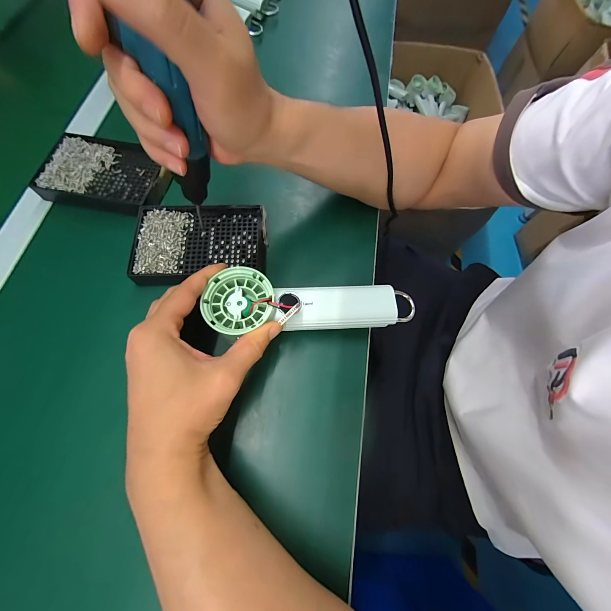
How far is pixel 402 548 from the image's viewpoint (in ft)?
2.58

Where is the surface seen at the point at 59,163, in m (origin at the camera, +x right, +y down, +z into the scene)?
(-0.293, -0.169, 0.327)

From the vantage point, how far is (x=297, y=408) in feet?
0.86

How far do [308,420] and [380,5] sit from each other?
761 mm

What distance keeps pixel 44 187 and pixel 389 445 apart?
542 millimetres

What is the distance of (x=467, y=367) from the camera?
0.34 metres

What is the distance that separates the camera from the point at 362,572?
0.71 metres

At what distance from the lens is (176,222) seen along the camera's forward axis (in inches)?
12.18

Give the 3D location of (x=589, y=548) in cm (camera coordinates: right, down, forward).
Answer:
(16.2, 13.9, 15.6)

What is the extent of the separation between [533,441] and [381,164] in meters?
0.29

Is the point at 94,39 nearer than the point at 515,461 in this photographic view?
Yes

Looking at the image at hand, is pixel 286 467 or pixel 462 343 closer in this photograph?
pixel 286 467

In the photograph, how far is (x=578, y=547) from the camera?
16.0 cm

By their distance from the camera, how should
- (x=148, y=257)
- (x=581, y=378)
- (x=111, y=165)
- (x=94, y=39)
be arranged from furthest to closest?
(x=111, y=165)
(x=148, y=257)
(x=581, y=378)
(x=94, y=39)

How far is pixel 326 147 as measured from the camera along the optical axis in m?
0.24

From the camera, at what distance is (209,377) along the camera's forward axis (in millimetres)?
188

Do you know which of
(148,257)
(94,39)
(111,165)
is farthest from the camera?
(111,165)

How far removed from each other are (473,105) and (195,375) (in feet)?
4.77

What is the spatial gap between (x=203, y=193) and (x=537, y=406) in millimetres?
369

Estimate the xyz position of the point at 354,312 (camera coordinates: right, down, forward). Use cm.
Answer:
(4.5, 0.6, 25.4)

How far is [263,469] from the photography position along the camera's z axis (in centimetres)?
23.7

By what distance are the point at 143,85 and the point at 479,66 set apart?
4.533 feet

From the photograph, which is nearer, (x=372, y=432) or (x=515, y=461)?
(x=515, y=461)
